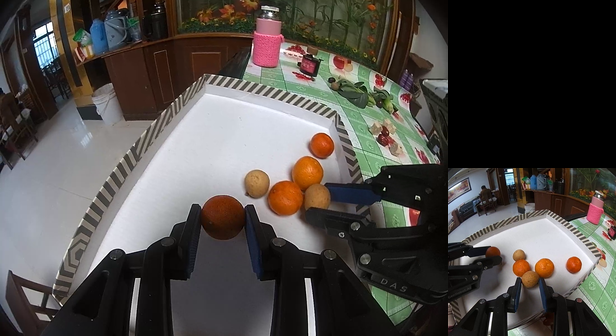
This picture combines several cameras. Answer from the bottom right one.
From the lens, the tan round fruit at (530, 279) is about 107 millimetres away.
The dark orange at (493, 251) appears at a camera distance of 132 millimetres.
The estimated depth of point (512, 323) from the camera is 87 millimetres.
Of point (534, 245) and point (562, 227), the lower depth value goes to point (534, 245).
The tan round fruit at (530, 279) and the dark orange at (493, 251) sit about 83 millimetres from each other.
